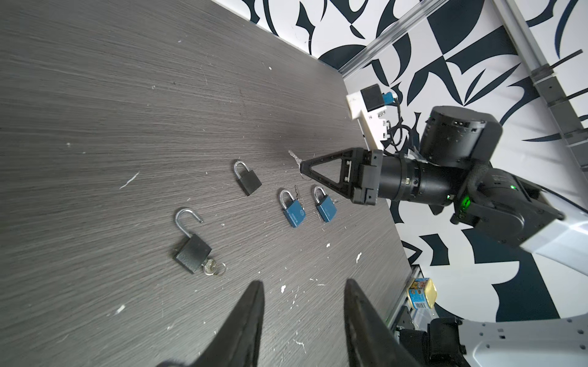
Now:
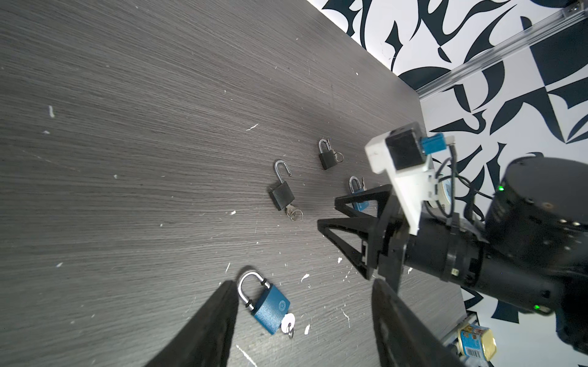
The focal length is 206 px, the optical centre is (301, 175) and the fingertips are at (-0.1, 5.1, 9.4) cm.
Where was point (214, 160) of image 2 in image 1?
[71, 251]
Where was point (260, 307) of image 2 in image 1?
out of view
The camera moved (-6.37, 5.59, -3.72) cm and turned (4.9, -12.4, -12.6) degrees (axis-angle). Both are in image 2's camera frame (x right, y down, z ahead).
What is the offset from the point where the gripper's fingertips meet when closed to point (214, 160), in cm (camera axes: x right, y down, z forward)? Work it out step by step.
Same point in image 1: (71, 251)
Lens distortion: small
Corrected for the turn = (71, 251) rotated by (-4.9, 12.4, 12.6) degrees = (139, 215)
Disparity in x = 139 − 214 = -75 px
Pixels from centre = 139 − 301 = -162 px
Depth = (focal length × move right − pixels from centre × move ahead) ÷ disparity = (206 × (-6.37) − (-162) × (-3.72)) ÷ (-75) = (-1312.22 − 602.64) ÷ (-75) = -1914.86 ÷ (-75) = 25.5 cm
Right of the camera = (x − centre x) × depth ÷ focal length = (214 − 301) × 25.5 ÷ 206 = -10.8 cm
Down from the camera = (y − centre y) × depth ÷ focal length = (160 − 175) × 25.5 ÷ 206 = -1.9 cm
Offset = (right, down, depth) − fingertips = (-10.8, -1.9, 25.5) − (-0.1, 5.1, 9.4) = (-10.7, -7.0, 16.1) cm
Would closing now pinch that exact spot? no
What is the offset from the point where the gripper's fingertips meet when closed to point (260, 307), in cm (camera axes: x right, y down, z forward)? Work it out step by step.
Same point in image 1: out of view, so can't triangulate
Estimated depth ≈ 23.3 cm
Right of the camera ≈ -4.6 cm
Down from the camera ≈ 14.1 cm
Offset = (right, down, depth) − fingertips = (-4.6, 14.1, 23.3) − (-0.1, 5.1, 9.4) = (-4.5, 9.0, 13.9) cm
Would closing now pinch that exact spot? no
